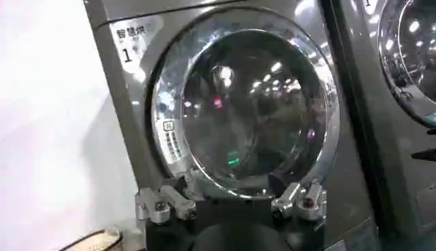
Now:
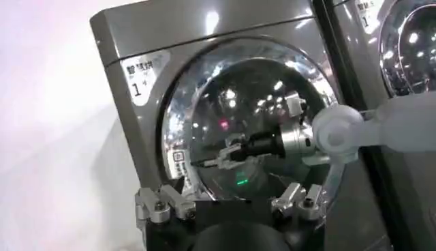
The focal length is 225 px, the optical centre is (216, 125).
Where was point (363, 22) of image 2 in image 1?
[364, 1]
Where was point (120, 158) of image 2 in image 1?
[110, 137]
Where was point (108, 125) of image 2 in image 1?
[98, 102]
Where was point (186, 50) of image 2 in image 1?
[180, 17]
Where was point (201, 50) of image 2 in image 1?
[197, 18]
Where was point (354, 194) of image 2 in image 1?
[345, 176]
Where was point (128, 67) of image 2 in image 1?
[118, 31]
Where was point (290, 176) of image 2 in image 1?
[282, 156]
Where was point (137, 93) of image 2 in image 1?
[128, 59]
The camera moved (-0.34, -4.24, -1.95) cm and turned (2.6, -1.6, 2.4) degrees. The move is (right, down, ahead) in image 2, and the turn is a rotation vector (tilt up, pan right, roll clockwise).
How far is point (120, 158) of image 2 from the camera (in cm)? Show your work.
In image 1: (110, 137)
Lens distortion: small
Without the rotation = (110, 137) rotated by (-2.6, 1.6, -2.4) degrees = (118, 151)
Shift in y = 151 - 158 = -7 px, too small to triangulate
Depth: about 130.9 cm
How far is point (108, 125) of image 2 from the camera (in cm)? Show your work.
In image 1: (98, 102)
Lens distortion: small
Without the rotation = (98, 102) rotated by (-2.6, 1.6, -2.4) degrees = (106, 117)
Shift in y = 117 - 125 = -8 px, too small to triangulate
Depth: about 131.2 cm
